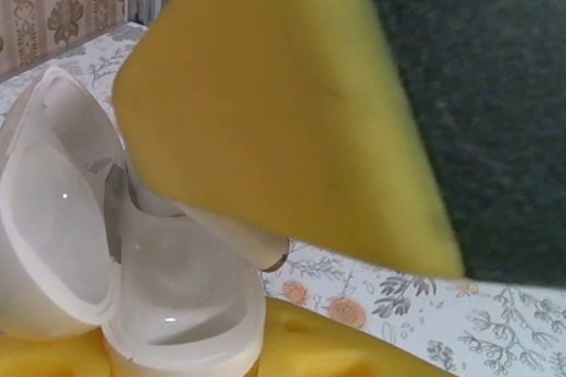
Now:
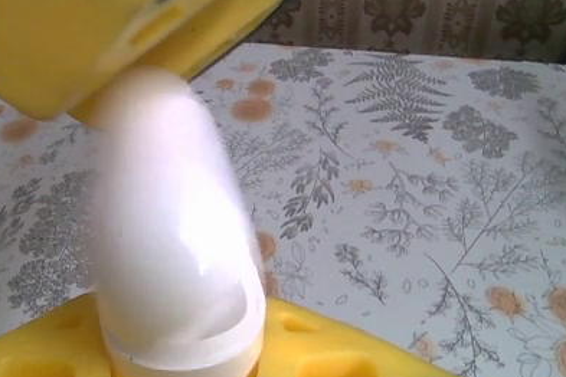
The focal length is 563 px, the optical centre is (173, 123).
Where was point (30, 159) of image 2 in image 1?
hidden
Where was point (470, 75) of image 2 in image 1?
out of view
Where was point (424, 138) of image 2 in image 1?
hidden
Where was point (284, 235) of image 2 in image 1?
[377, 311]
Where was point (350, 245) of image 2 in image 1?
[445, 345]
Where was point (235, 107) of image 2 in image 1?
hidden
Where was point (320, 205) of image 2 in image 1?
[420, 293]
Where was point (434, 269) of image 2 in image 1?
out of view
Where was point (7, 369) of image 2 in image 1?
on the gripper
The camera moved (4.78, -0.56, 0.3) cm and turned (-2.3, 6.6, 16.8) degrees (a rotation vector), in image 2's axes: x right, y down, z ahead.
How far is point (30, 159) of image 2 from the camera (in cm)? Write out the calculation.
Same point in image 1: hidden, so can't triangulate
Depth by eye: about 53.6 cm
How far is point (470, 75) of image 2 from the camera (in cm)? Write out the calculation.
Same point in image 1: out of view, so can't triangulate
Depth by eye: about 56.1 cm
